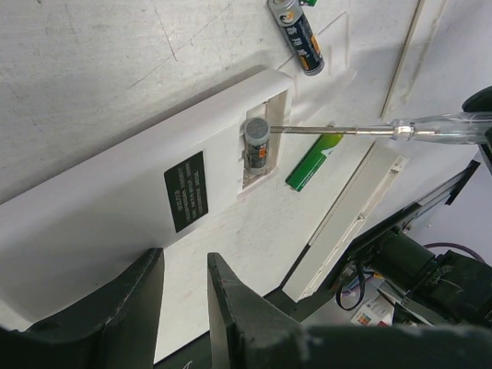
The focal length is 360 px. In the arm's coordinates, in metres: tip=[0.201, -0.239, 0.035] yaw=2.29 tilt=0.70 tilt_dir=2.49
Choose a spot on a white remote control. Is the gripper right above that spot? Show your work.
White remote control: at (104, 204)
Going straight down, the gripper lands at: (172, 247)
Error right in the picture ≈ -0.026 m
Error up in the picture ≈ 0.040 m
Picture right, in the arm's axes = (cos(yaw), sin(yaw)) = (cos(2.29), sin(2.29)) = (-0.659, 0.752)
Picture up, in the arm's axes = (-sin(yaw), cos(yaw)) = (-0.752, -0.659)
Move = error right × picture right + error up × picture up = -0.026 × (-0.659, 0.752) + 0.040 × (-0.752, -0.659) = (-0.013, -0.046) m
Target = tip + move = (0.201, -0.239) + (-0.013, -0.046) = (0.188, -0.285) m
Distance to move = √((-0.013)² + (-0.046)²) = 0.048 m
Lined up (within 0.02 m)? 0.048 ≥ 0.02, so no
